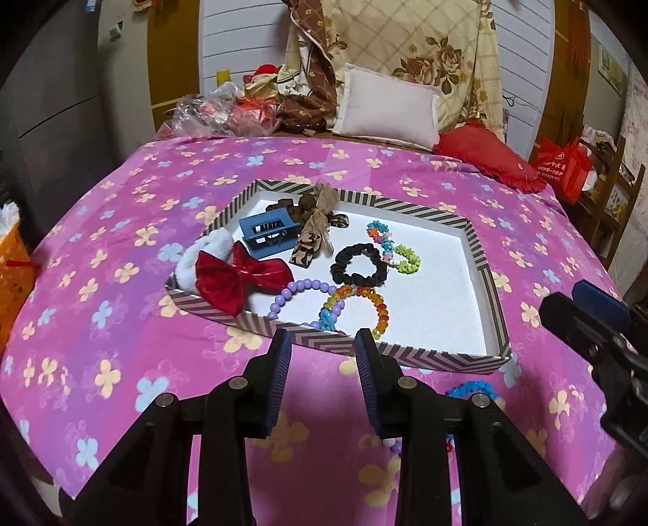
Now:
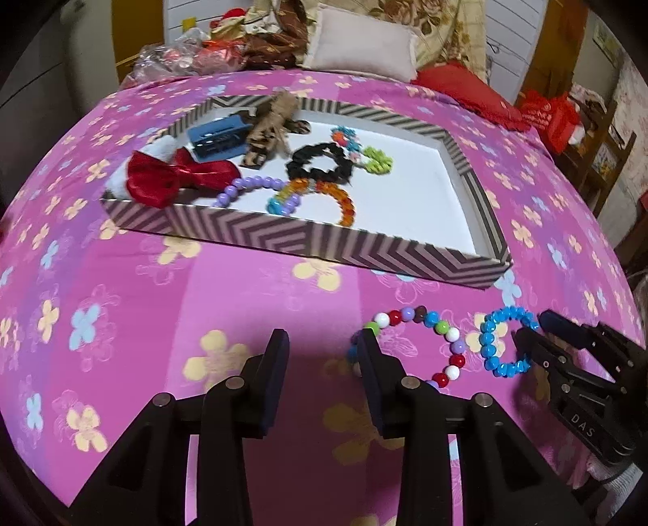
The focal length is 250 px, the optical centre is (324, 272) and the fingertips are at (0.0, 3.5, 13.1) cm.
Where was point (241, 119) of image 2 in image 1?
[288, 211]
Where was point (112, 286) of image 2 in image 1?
[178, 363]
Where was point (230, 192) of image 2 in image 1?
[285, 294]
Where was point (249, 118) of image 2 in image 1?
[294, 210]
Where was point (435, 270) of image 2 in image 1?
[449, 366]
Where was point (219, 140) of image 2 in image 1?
[270, 236]
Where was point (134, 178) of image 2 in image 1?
[204, 281]
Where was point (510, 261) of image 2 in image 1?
[509, 355]
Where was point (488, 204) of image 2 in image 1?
[498, 300]
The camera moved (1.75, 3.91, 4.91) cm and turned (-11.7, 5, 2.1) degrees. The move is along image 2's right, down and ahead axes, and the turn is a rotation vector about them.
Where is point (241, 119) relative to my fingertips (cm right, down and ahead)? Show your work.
Match in image 1: (288, 211)
Lens distortion: too large to triangulate
Depth by eye ≈ 23.6 cm
Right of the camera ≈ -9.5 cm
Down from the camera ≈ -17.6 cm
From the fingertips = (right, down, depth) − fingertips = (-9.5, -17.6, 23.6) − (0.0, 3.5, 13.1) = (-9.5, -21.1, 10.5) cm
Between the fingers? no
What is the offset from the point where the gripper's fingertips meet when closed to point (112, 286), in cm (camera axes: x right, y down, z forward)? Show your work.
Match in image 1: (178, 363)
Lens distortion: too large to triangulate
Depth by eye ≈ 13.9 cm
Right of the camera ≈ -16.1 cm
Down from the camera ≈ 1.1 cm
From the fingertips = (right, down, depth) − fingertips = (-16.1, 1.1, 13.9) − (0.0, 3.5, 13.1) = (-16.1, -2.4, 0.8) cm
Between the fingers? no
